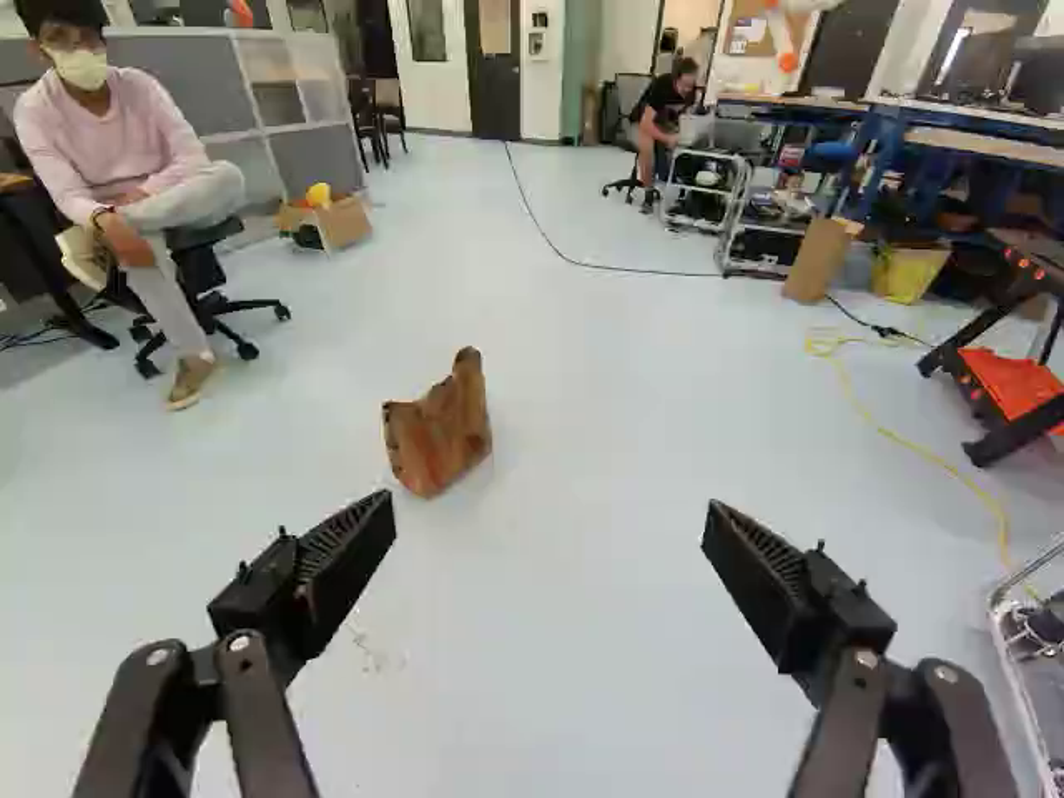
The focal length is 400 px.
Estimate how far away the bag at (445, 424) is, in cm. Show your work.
Actual size ≈ 32.4 cm
Edge pixels: (390, 463), (484, 397)
Apparent size = √((484 − 390)² + (463 − 397)²) = 115 px
Depth = focal length × actual size ÷ apparent size = 400 × 32.4 ÷ 115 = 112.7 cm
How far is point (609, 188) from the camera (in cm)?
424.5
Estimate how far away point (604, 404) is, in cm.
152.1
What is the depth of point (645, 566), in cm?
102.4
